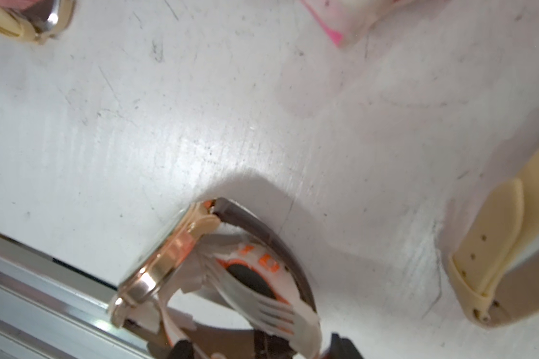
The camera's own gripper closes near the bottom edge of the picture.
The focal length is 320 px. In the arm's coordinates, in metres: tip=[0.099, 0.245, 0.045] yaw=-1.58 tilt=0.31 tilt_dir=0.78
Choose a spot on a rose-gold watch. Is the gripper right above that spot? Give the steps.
Rose-gold watch: pixel (168, 264)
Going straight down, the gripper lands at: (279, 321)
Gap right in the image ≈ -0.037 m
Gap up in the image ≈ 0.018 m
Image right, in the arm's axes = (cos(yaw), sin(yaw)) = (cos(-1.58), sin(-1.58)) = (-0.009, -1.000)
Image up, in the arm's axes = (-sin(yaw), cos(yaw)) = (1.000, -0.009)
Move = gap right * image right + gap up * image up = -0.037 * (-0.009, -1.000) + 0.018 * (1.000, -0.009) = (0.018, 0.037) m
New position = tip + move = (0.099, 0.245) + (0.018, 0.037) = (0.117, 0.282) m
Length of the move = sqrt(0.018^2 + 0.037^2) = 0.041 m
Lined up (within 0.02 m)? 0.041 >= 0.02, so no
